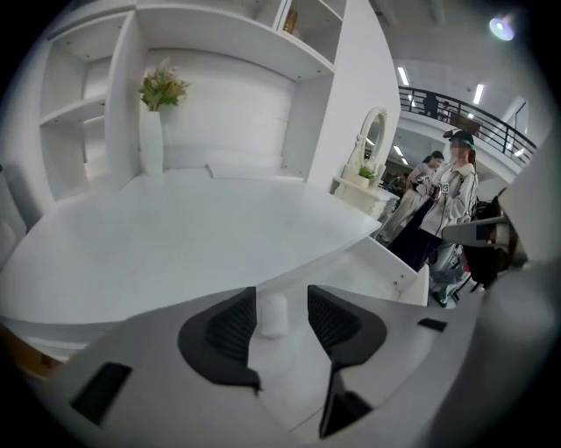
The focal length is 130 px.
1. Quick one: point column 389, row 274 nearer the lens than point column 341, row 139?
yes
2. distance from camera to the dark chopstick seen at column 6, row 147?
I can't answer that: there isn't a dark chopstick in the photo.
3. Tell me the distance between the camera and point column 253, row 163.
0.628 m
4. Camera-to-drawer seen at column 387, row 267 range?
0.331 m
